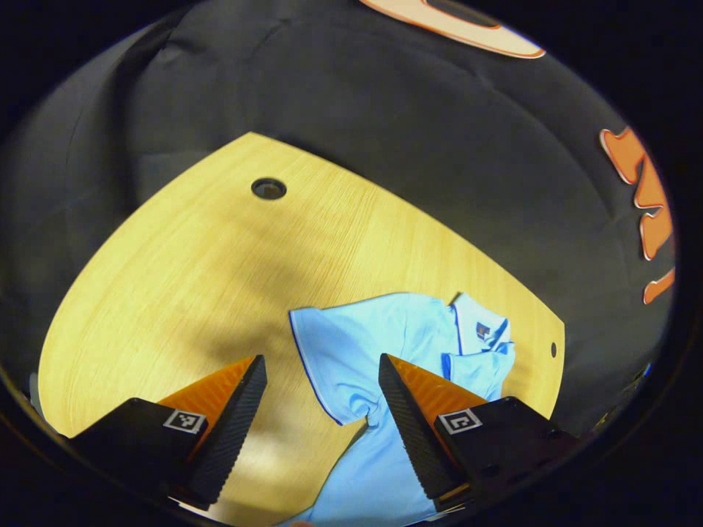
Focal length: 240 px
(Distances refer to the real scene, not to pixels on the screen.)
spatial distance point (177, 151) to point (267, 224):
305 millimeters
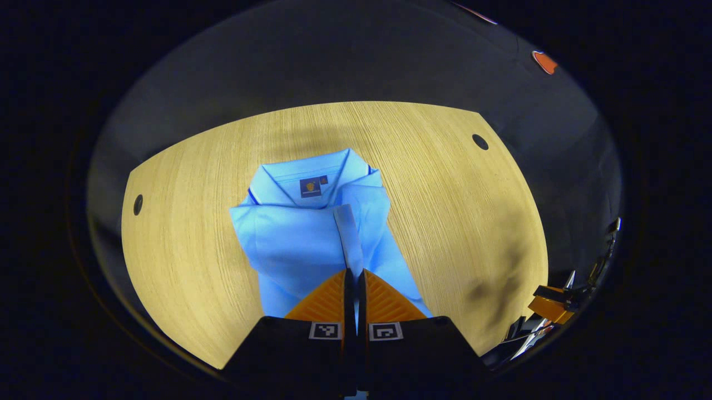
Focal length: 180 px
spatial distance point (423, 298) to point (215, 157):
457 millimeters
